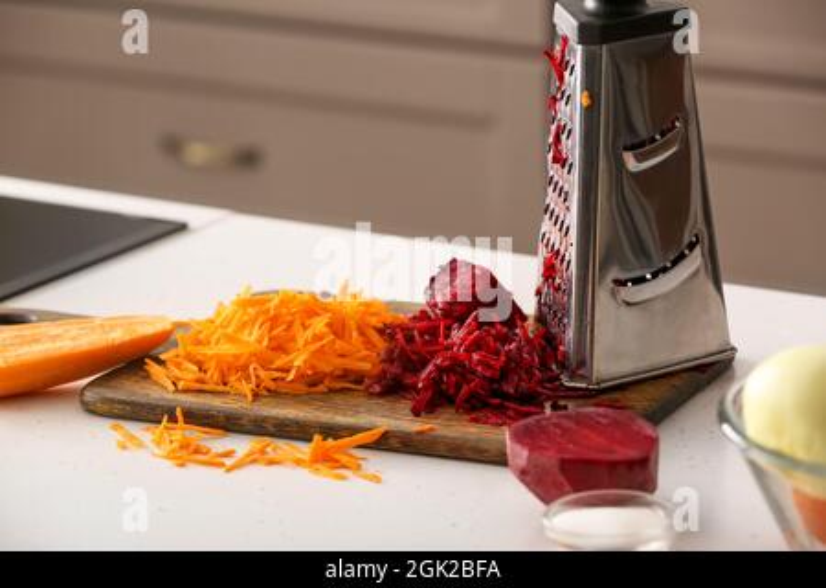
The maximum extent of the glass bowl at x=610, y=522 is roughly 0.06 m.
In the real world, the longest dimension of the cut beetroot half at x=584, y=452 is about 0.08 m.
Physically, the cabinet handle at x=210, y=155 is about 0.11 m in length.
